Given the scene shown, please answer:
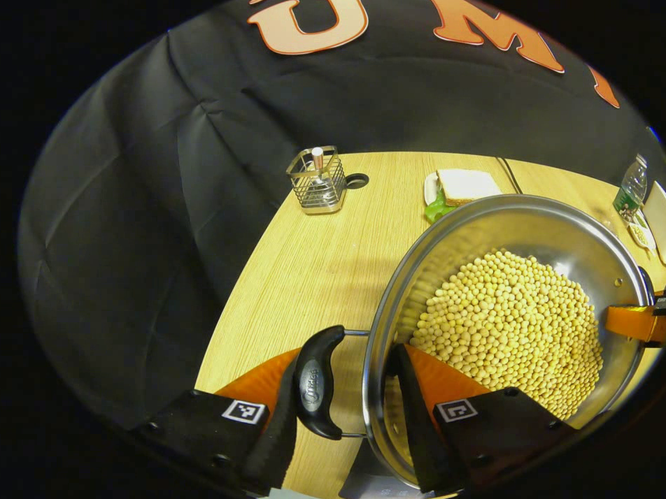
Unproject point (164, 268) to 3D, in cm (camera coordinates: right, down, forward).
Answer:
(-46.7, 5.7, 48.5)

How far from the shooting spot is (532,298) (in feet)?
0.432

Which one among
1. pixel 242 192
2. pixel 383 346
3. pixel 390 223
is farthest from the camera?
pixel 242 192

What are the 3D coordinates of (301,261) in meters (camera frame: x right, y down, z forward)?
(-0.051, 0.023, 0.361)

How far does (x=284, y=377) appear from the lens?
0.314ft

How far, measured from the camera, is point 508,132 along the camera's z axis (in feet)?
1.072

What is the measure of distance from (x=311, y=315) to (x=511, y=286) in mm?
244

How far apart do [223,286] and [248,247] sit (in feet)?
0.578

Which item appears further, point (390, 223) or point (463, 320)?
point (390, 223)

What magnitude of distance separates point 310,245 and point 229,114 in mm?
492

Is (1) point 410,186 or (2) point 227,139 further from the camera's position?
(2) point 227,139

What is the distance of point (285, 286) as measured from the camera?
0.338 metres

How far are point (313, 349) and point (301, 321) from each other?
0.190 meters

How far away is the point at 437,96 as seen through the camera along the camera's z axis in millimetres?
321

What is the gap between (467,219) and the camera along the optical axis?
0.142m

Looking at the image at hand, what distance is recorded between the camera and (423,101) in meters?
0.345

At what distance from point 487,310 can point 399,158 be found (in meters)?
0.454

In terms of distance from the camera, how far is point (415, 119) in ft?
1.295

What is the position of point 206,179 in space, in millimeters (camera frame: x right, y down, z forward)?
(-365, -224, 539)

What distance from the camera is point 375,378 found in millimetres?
91

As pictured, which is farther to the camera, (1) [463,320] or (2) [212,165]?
(2) [212,165]

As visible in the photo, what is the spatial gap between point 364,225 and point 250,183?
1.647ft

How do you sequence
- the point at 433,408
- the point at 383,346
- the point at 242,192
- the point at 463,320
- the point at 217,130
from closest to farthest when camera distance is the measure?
the point at 433,408 < the point at 383,346 < the point at 463,320 < the point at 217,130 < the point at 242,192
